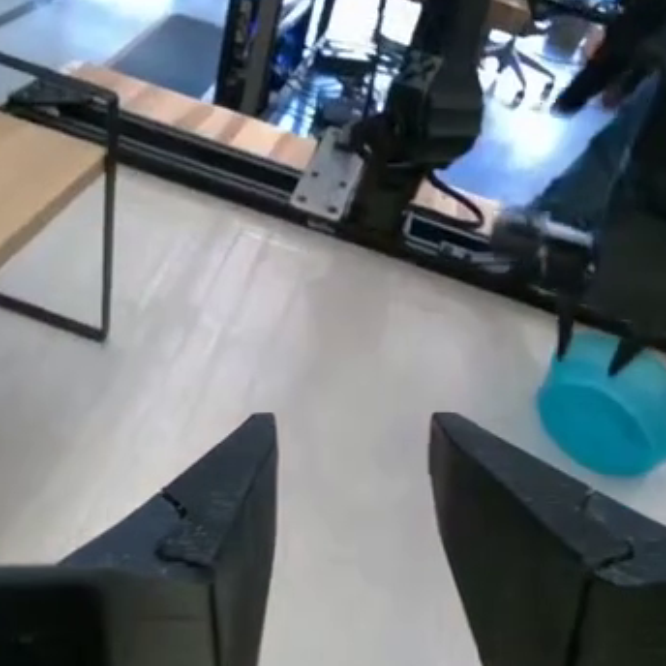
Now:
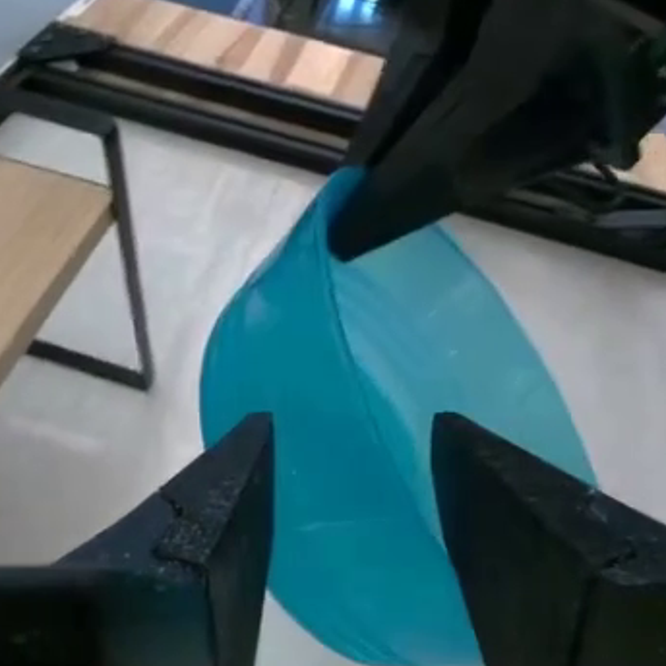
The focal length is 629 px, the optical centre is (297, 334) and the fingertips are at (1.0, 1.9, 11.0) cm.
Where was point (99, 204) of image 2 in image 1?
[97, 153]
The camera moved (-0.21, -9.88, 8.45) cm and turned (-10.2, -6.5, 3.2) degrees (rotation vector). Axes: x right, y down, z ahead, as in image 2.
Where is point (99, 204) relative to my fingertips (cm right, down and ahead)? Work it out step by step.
Match in image 1: (97, 153)
Lens distortion: small
Corrected for the turn = (97, 153) rotated by (10.2, 6.5, -3.2) degrees = (149, 42)
Disparity in y = 42 - 204 = -162 px
Pixels from centre = 42 - 334 = -292 px
Depth = (focal length × move down - pixels from centre × move ahead) / disparity = (629 × (-9.88) - (-292) × 8.45) / (-162) = (-6214.52 - (-2467.4)) / (-162) = -3747.12 / (-162) = 23.1 cm
Right of the camera = (x - centre x) × depth / focal length = (99 - 297) × 23.1 / 629 = -7.3 cm
Down from the camera = (y - centre y) × depth / focal length = (204 - 334) × 23.1 / 629 = -4.8 cm
From the fingertips = (right, down, depth) - fingertips = (-7.3, -4.8, 23.1) - (1.0, 1.9, 11.0) = (-8.3, -6.7, 12.1) cm
If I closed now, would that point be between the fingertips? no
